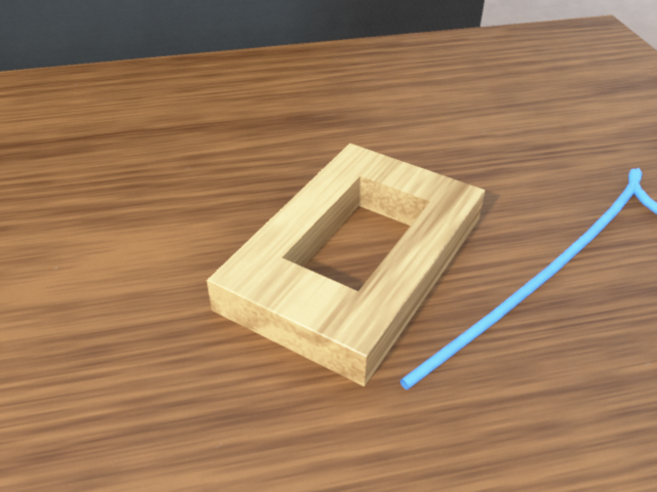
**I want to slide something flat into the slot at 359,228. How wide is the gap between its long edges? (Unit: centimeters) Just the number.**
4

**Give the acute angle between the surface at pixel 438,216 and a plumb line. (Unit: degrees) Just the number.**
90

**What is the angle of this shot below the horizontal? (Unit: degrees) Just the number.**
43

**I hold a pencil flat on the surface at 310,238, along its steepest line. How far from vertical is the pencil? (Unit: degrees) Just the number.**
0

